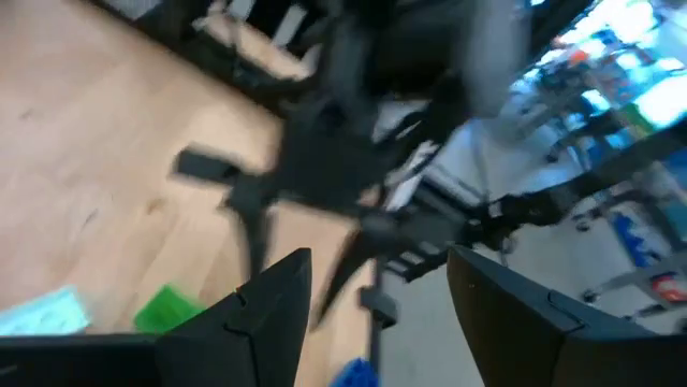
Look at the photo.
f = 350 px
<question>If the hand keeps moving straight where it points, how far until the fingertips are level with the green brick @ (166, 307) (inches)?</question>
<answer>4.5 in.</answer>
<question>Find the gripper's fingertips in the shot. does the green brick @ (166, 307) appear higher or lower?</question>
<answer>Lower.</answer>
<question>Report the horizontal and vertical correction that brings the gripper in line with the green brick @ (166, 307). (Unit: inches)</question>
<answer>5.6 in to the left, 4.2 in down.</answer>
